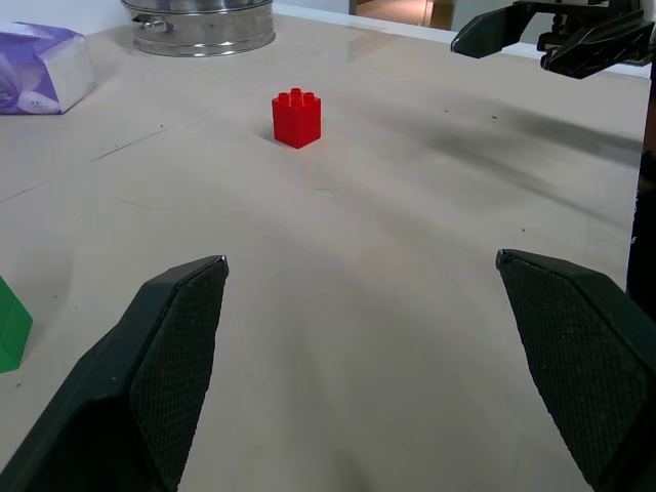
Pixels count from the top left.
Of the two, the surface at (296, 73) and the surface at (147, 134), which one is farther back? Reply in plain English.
It would be the surface at (296, 73).

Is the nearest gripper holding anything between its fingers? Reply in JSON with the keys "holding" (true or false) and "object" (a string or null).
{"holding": false, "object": null}

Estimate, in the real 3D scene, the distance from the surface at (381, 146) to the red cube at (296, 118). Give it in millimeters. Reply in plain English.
Around 78 mm.

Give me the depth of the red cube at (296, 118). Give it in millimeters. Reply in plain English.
That's 331 mm.

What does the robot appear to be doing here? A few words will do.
Probably picking up toy blocks

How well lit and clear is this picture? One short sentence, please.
The scene is evenly lit and clear enough to make out the objects on the table.

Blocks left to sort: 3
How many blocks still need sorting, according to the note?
3 blocks

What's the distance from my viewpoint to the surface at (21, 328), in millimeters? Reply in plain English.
187 mm, roughly.

